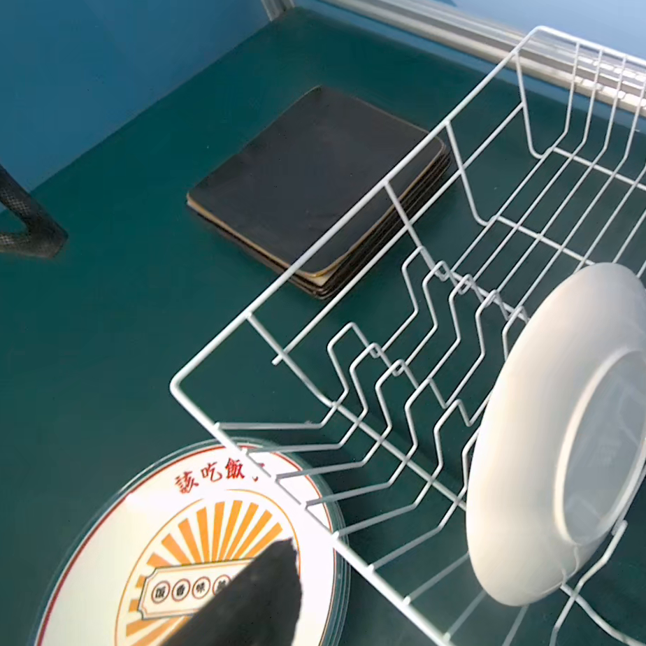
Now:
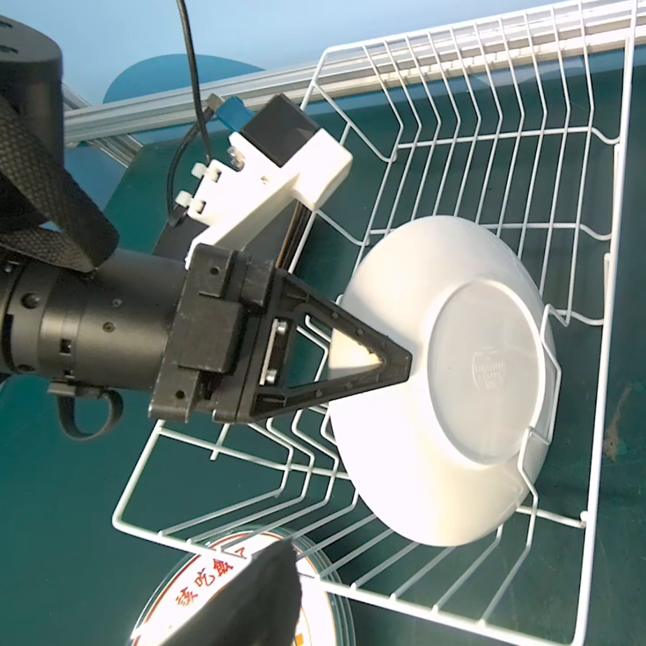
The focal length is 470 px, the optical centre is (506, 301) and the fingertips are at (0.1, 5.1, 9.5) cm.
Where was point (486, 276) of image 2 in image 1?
out of view
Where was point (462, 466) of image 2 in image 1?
[558, 533]
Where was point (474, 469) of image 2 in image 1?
[566, 541]
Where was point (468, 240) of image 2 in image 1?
[641, 307]
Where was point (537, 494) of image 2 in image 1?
[584, 580]
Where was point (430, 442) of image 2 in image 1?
[551, 499]
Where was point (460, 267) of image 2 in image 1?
[633, 333]
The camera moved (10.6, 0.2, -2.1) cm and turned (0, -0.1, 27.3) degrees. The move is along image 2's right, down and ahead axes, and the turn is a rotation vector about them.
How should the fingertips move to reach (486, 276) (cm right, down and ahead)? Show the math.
In image 1: out of view, so can't triangulate
Depth ≈ 31.7 cm
Right of the camera ≈ -1.4 cm
Down from the camera ≈ -1.5 cm
From the fingertips = (right, down, depth) - fingertips = (-1.4, -1.5, 31.7) - (0.1, 5.1, 9.5) = (-1.5, -6.6, 22.2) cm
Between the fingers? no
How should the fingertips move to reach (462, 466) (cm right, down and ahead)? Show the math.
In image 1: (558, 533)
Lens distortion: small
With the camera's turn undone = (558, 533) rotated by (0, 0.1, -27.3) degrees = (659, 483)
Disparity in x = 659 - 462 = 197 px
Pixels from centre = 659 - 506 = 153 px
Depth = (focal length · move right - pixels from centre · move ahead) / disparity = (470 · 10.6 - 153 · (-2.1)) / 197 = (4982 - (-321.3)) / 197 = 5303.3 / 197 = 26.9 cm
Right of the camera ≈ -2.5 cm
Down from the camera ≈ 8.8 cm
From the fingertips = (right, down, depth) - fingertips = (-2.5, 8.8, 26.9) - (0.1, 5.1, 9.5) = (-2.6, 3.7, 17.4) cm
Between the fingers? no
